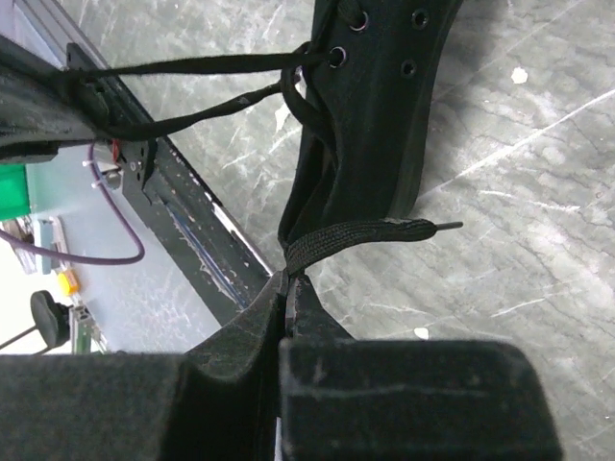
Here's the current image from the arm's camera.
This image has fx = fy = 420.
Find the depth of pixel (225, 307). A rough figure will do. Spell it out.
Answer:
Forty-two centimetres
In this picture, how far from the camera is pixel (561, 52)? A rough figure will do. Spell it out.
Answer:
Eighteen centimetres
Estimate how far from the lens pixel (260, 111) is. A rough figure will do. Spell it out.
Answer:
Thirty-one centimetres
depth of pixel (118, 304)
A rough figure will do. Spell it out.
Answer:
Sixty-six centimetres
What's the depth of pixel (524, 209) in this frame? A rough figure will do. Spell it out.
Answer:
Twenty centimetres
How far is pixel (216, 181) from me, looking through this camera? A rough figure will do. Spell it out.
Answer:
Thirty-eight centimetres
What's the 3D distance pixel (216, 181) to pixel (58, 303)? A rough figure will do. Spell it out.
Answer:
Two hundred seventeen centimetres
